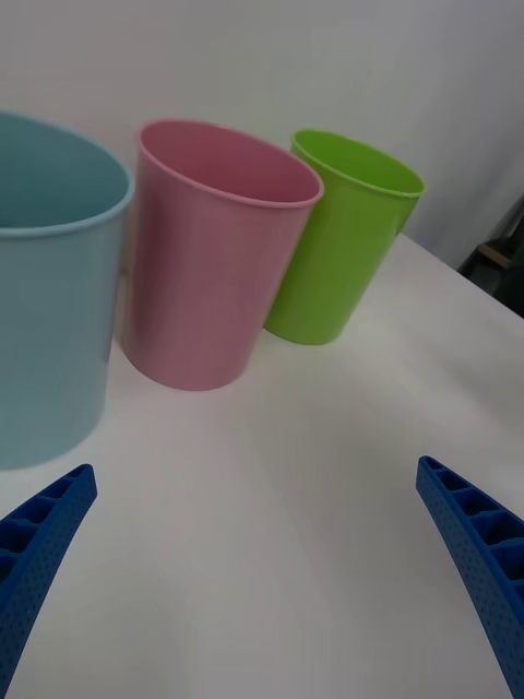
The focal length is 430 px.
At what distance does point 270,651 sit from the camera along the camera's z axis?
298 mm

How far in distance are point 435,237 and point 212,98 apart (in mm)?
870

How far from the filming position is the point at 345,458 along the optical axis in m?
0.448

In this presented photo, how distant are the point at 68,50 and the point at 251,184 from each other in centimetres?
20.6

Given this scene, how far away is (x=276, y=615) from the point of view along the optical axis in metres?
0.316

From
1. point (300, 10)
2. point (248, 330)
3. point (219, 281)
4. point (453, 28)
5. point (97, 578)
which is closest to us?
point (97, 578)

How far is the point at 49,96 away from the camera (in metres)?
0.409

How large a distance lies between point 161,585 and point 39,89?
449 mm

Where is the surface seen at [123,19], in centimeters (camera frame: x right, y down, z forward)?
(-12.8, -31.1, 39.7)

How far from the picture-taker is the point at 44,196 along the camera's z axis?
33.6 centimetres

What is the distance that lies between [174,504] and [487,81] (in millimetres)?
971

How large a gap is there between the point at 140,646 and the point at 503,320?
78.0cm

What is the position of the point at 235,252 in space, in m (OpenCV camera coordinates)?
(-0.020, -0.079, 0.343)

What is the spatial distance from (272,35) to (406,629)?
2.030 feet

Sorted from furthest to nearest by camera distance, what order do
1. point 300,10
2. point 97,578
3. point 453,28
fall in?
point 453,28 > point 300,10 > point 97,578

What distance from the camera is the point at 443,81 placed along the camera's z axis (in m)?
0.753

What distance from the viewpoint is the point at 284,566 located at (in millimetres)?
346

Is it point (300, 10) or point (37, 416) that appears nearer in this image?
point (37, 416)

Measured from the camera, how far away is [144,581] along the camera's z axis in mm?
311

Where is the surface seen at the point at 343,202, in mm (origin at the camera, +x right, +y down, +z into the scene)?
(85, -153, 438)

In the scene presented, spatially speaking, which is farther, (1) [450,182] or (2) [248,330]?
(1) [450,182]

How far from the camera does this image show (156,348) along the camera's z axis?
16.74 inches

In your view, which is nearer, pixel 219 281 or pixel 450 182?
pixel 219 281
